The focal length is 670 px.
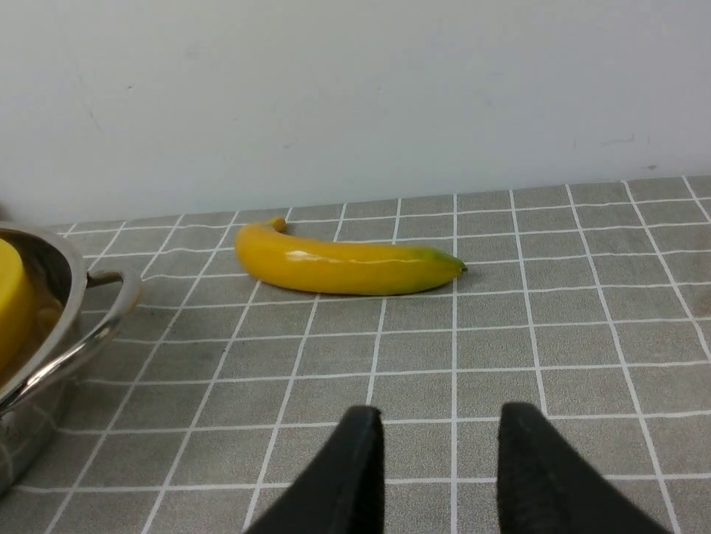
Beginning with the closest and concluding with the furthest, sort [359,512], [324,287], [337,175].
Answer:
[359,512] < [324,287] < [337,175]

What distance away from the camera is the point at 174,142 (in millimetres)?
576

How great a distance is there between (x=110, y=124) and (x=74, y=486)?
32.6 cm

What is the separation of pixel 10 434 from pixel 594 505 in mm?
306

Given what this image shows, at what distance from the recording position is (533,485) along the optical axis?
88 millimetres

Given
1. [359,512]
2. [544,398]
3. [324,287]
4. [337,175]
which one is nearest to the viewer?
[359,512]

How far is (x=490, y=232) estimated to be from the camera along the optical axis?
50.7 centimetres

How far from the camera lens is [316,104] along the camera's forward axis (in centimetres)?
54.3

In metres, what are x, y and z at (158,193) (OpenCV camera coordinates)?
(-0.171, -0.064, 0.605)

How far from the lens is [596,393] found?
1.125 feet

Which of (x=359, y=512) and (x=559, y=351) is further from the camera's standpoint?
(x=559, y=351)

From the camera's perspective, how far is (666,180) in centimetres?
53.6

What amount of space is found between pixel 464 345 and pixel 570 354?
62 mm

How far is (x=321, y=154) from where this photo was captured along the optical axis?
568 millimetres

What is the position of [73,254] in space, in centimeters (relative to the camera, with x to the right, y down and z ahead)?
(-15.7, -0.7, 39.5)

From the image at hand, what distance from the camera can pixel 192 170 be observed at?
589 millimetres

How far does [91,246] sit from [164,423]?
0.258 meters

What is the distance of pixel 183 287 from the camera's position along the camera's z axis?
0.504 m

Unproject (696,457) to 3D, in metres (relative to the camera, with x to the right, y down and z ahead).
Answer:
(0.157, 0.088, 0.298)

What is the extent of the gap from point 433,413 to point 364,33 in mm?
299

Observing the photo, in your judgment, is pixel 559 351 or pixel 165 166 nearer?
pixel 559 351

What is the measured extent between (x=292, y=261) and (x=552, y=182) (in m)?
0.243
